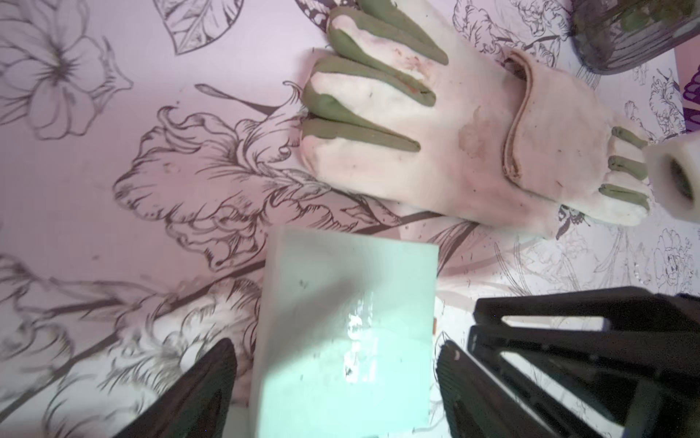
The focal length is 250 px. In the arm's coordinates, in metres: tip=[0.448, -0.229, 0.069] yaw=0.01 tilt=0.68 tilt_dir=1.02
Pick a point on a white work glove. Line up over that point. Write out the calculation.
White work glove: at (424, 105)
Where the gripper would land: (320, 335)
Error right in the picture ~ 0.081 m
Error up in the picture ~ 0.129 m
Picture right, in the arm's axes = (cos(yaw), sin(yaw)) = (cos(0.01), sin(0.01)) = (1.000, 0.010)
Picture up, in the arm's axes = (-sin(yaw), cos(yaw)) = (-0.010, 1.000)
Move = error right * picture right + error up * picture up = 0.081 * (1.000, 0.010) + 0.129 * (-0.010, 1.000) = (0.080, 0.130) m
New position = tip + move = (0.448, -0.229) + (0.080, 0.130) = (0.528, -0.099) m
Length of the move = sqrt(0.080**2 + 0.130**2) = 0.153 m
Already lined up (within 0.02 m)? 0.153 >= 0.02, so no
